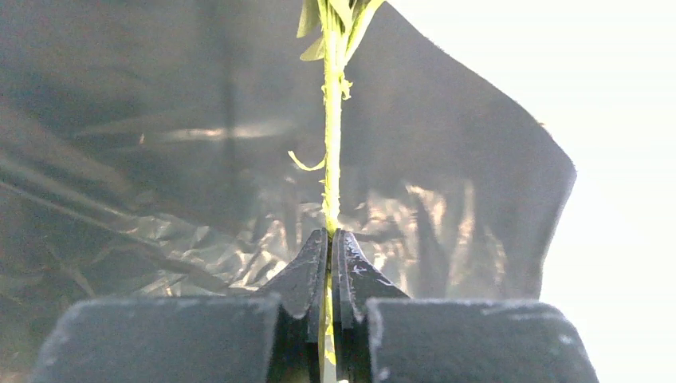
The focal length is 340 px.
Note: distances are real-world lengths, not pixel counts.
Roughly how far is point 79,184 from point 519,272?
40.4cm

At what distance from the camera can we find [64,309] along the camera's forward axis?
0.674 feet

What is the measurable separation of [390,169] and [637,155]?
426mm

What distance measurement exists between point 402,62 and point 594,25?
32.1cm

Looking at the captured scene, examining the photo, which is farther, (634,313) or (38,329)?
(634,313)

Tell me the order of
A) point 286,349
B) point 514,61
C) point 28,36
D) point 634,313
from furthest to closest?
point 634,313
point 514,61
point 28,36
point 286,349

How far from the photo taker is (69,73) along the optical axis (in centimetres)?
20.6

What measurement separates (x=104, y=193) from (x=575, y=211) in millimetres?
491

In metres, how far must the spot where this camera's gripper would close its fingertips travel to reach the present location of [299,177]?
0.127

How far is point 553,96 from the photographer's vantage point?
40.6 cm

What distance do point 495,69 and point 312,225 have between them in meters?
0.262

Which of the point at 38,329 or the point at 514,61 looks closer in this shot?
the point at 38,329

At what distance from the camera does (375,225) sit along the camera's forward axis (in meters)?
0.298

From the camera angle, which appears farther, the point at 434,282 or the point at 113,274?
the point at 434,282

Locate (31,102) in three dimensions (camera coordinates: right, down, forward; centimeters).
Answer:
(-18.1, -5.4, 19.9)

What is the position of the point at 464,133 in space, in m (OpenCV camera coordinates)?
(0.124, -0.061, 0.340)

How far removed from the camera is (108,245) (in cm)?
21.5

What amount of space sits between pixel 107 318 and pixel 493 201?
1.221 ft

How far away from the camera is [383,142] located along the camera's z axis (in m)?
0.300

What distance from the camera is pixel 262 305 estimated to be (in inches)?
1.31

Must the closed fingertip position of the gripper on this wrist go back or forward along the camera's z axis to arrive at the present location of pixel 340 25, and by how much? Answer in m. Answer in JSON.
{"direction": "back", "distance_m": 0.025}

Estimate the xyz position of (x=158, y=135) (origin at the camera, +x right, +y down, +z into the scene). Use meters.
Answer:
(-0.121, -0.040, 0.226)

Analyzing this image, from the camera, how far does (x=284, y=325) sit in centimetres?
3.9

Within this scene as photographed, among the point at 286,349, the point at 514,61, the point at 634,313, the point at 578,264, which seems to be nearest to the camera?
the point at 286,349

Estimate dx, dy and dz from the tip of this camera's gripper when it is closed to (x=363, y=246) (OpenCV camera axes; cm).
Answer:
(2.2, 2.5, 14.3)

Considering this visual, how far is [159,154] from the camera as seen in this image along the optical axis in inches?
8.93

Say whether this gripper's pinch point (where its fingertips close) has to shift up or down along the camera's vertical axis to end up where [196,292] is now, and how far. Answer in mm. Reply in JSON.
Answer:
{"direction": "down", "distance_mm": 49}
